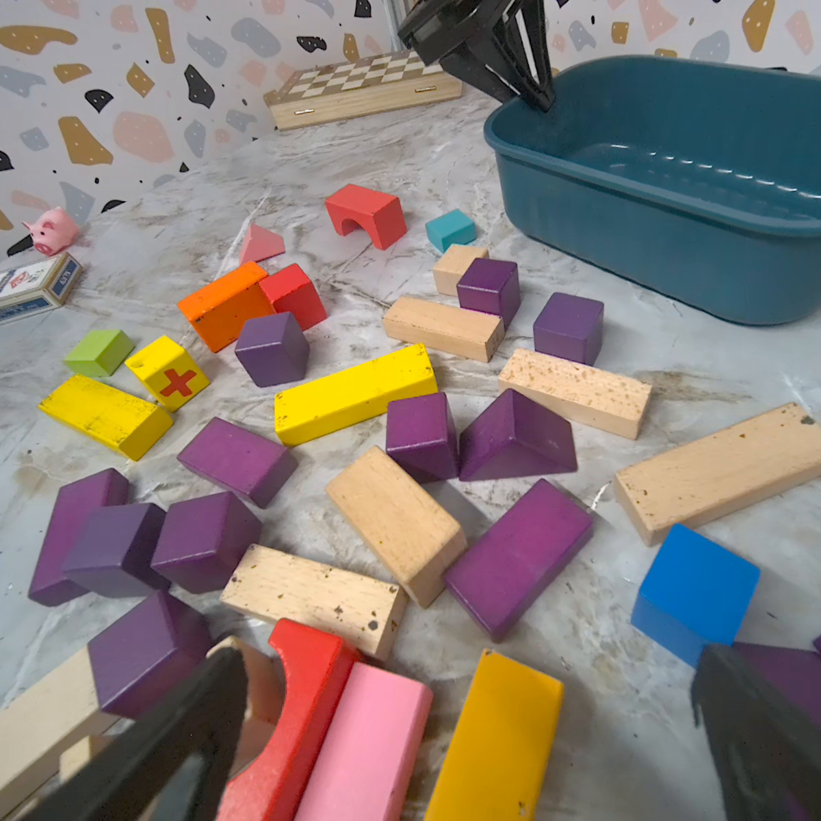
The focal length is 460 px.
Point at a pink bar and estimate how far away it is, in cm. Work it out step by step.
Location: (356, 788)
Endpoints: (323, 740), (412, 769)
Size in pixels = √((412 − 323)² + (769 − 740)²) = 94 px
Physical size ≈ 3.0 cm
Depth = focal length × physical size / size in pixels = 460 × 3.0 / 94 = 14.7 cm
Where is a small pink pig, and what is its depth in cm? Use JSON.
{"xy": [55, 229], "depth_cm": 46.9}
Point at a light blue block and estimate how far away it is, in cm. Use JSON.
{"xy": [698, 585], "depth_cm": 15.1}
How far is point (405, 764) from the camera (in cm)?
14.8
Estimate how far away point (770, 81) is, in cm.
30.1
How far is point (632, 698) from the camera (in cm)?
16.0
